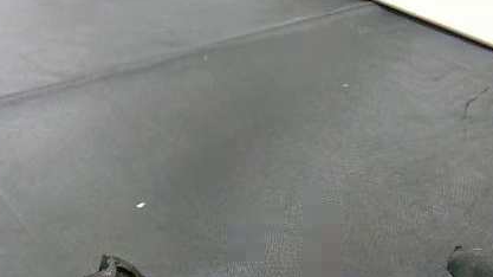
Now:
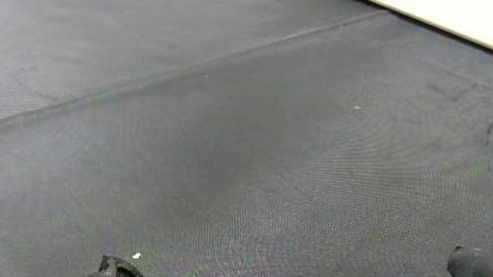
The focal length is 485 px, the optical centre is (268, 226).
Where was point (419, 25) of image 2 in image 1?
[405, 14]
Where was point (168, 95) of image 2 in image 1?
[170, 74]
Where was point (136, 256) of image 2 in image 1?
[143, 207]
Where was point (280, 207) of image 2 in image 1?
[273, 169]
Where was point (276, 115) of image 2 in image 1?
[270, 91]
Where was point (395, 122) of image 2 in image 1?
[380, 98]
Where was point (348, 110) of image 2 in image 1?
[337, 88]
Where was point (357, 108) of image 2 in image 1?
[346, 86]
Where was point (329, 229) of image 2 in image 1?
[317, 186]
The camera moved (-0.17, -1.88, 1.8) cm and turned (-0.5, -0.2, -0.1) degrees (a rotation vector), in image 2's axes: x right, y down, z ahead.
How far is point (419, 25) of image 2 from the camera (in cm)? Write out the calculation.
In image 1: (405, 14)
Lens distortion: small
Corrected for the turn = (405, 14) rotated by (0.5, 0.2, 0.1) degrees = (408, 9)
Shift in y = 9 − 25 = -16 px
Pixels from centre = 9 − 226 = -217 px
Depth = (focal length × move down − pixels from centre × move ahead) / shift = (485 × (-1.88) − (-217) × 1.8) / (-16) = (-911.8 − (-390.6)) / (-16) = -521.2 / (-16) = 32.6 cm
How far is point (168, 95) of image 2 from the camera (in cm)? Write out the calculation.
In image 1: (170, 74)
Lens distortion: small
Corrected for the turn = (170, 74) rotated by (0.5, 0.2, 0.1) degrees = (172, 69)
Shift in y = 69 − 95 = -26 px
Pixels from centre = 69 − 226 = -157 px
Depth = (focal length × move down − pixels from centre × move ahead) / shift = (485 × (-1.88) − (-157) × 1.8) / (-26) = (-911.8 − (-282.6)) / (-26) = -629.2 / (-26) = 24.2 cm
